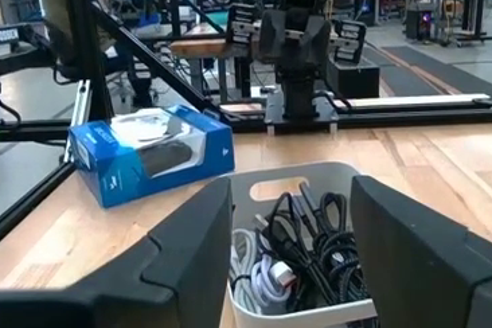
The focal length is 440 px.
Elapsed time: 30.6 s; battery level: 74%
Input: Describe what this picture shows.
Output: A workbench in a workshop-like room holds an open container of cables and a blue box, with dark gripper fingers in the foreground and black robotic equipment behind.
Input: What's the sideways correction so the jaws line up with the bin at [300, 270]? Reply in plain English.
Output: 2.2 centimeters to the right.
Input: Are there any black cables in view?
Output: Yes, there are black cables in view.
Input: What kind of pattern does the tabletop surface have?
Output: The tabletop has a wood grain pattern made of joined strips in lighter and darker tan.
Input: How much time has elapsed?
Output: The elapsed time is 30.6 s.
